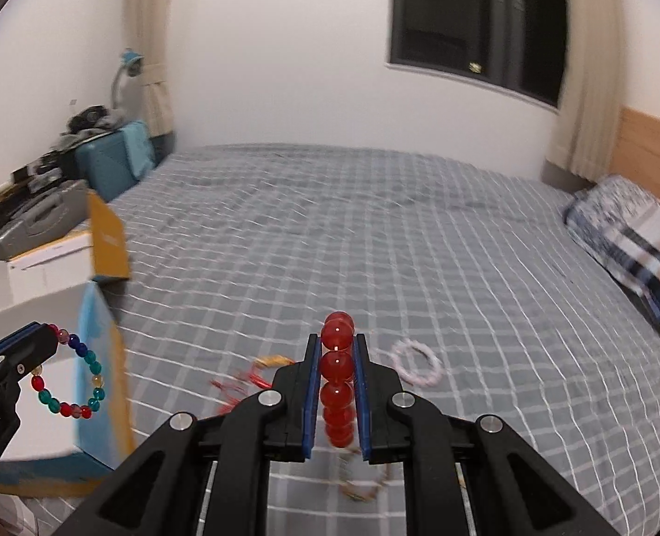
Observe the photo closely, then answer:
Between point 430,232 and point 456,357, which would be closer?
point 456,357

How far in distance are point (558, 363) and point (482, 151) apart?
996mm

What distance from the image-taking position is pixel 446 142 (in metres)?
1.030

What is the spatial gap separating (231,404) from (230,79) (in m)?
1.220

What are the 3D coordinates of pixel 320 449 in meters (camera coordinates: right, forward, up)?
(-0.011, 0.254, -0.188)

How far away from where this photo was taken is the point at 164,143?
113.2cm

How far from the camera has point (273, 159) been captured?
1024mm

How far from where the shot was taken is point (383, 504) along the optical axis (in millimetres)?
202

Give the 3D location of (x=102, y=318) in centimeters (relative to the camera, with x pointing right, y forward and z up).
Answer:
(-28.8, 27.3, -6.2)

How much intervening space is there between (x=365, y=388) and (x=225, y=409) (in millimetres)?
272

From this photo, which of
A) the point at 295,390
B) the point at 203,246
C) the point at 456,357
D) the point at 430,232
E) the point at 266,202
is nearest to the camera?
the point at 295,390

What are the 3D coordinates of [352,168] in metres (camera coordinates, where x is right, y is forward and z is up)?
(0.077, 0.968, 0.353)

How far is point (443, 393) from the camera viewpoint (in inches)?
12.16

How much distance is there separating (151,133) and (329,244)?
3.289 ft

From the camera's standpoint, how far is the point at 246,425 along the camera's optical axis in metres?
0.061

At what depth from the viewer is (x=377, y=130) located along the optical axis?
1.050 m

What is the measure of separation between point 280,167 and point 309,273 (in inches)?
23.56

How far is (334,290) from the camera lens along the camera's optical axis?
478mm

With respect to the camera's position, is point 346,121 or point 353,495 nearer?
point 353,495

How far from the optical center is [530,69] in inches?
31.82

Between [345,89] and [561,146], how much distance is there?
93.8 centimetres

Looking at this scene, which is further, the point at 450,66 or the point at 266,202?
the point at 450,66

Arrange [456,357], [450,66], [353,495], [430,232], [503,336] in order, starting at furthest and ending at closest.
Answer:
[450,66]
[430,232]
[503,336]
[456,357]
[353,495]
